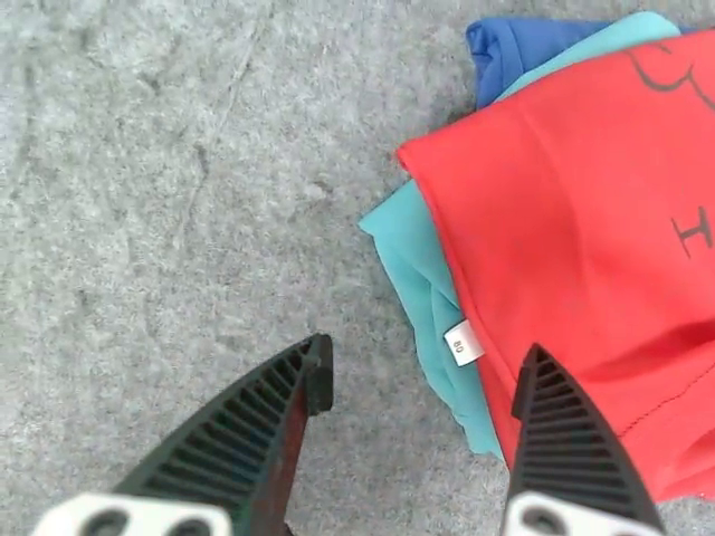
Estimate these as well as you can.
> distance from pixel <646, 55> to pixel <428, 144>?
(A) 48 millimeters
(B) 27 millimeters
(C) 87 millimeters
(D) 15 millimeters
(C)
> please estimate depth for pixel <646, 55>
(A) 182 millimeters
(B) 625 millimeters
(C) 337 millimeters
(A)
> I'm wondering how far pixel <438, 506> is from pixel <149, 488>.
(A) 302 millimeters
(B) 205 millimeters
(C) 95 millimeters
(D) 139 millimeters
(B)
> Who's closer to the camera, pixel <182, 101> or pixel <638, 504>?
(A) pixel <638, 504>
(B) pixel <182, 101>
(A)
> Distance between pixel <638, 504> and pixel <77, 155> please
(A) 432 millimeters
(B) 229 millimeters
(B)
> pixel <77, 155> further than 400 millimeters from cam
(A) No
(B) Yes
(A)
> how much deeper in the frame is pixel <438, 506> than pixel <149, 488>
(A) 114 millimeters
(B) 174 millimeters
(B)
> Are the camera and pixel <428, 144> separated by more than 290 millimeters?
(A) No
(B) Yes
(A)
